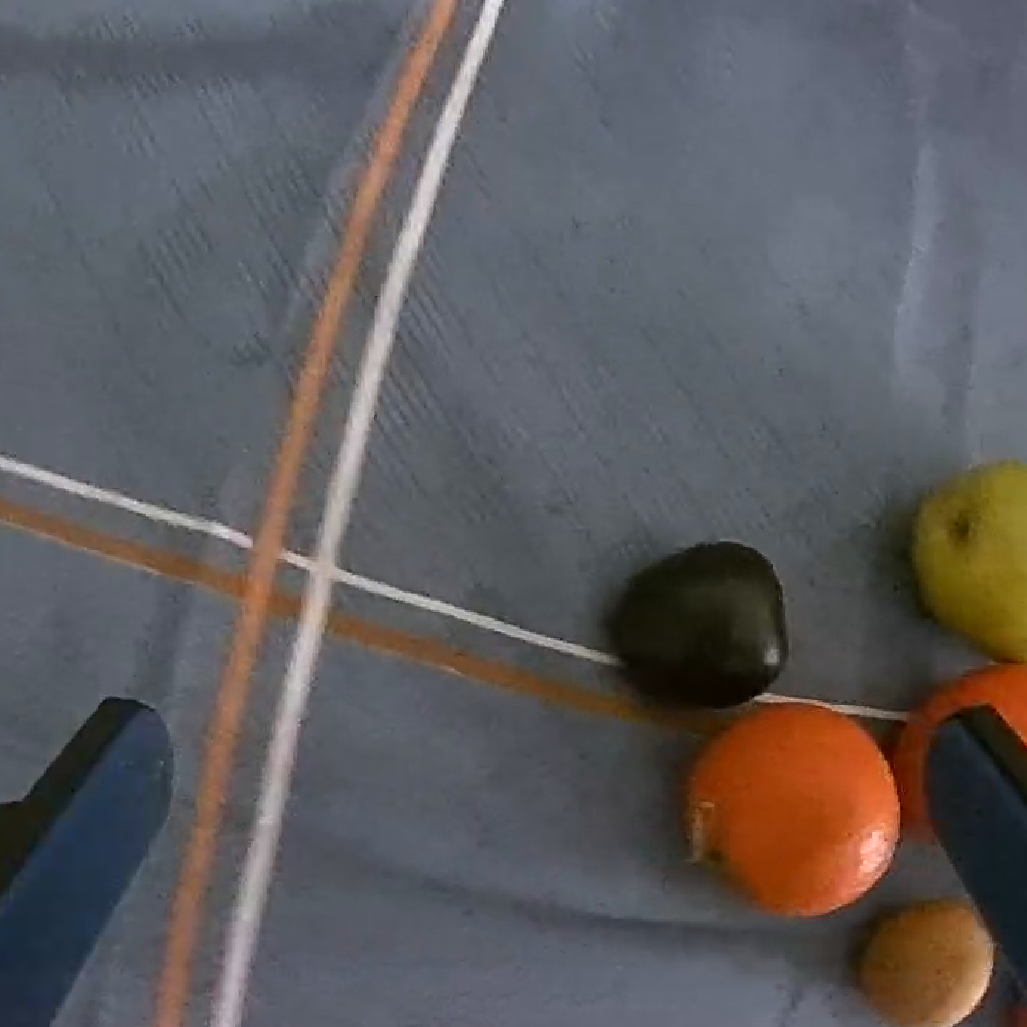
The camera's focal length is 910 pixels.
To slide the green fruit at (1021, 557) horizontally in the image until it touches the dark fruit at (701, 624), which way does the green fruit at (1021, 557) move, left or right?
left
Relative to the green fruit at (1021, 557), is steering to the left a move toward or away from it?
away from
